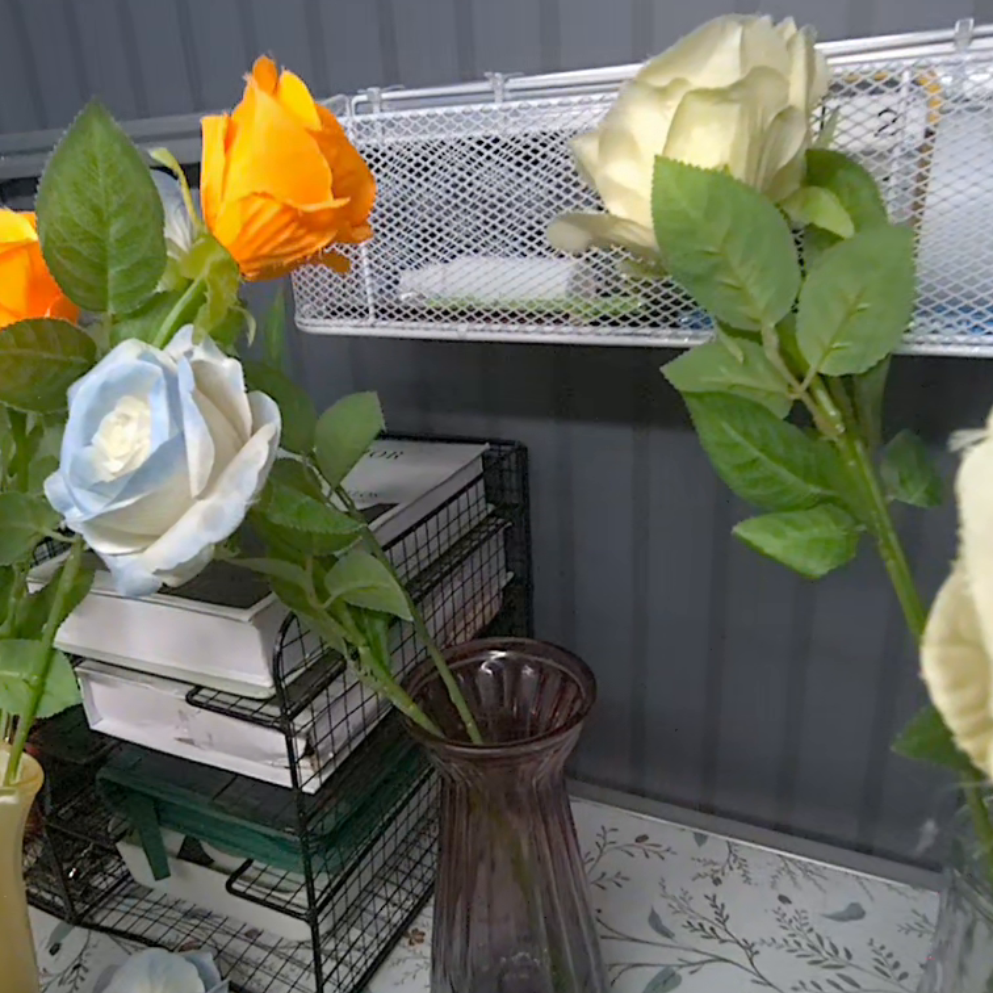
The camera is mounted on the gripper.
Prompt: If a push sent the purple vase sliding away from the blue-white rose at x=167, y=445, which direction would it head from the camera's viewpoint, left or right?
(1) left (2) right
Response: (2) right

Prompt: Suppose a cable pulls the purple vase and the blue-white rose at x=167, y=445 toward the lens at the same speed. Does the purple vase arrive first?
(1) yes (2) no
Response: (2) no

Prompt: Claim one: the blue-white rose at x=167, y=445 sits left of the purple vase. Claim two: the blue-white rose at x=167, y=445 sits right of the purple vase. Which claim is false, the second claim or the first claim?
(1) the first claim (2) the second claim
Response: (2) the second claim

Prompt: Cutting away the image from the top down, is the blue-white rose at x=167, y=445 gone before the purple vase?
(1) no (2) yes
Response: (2) yes

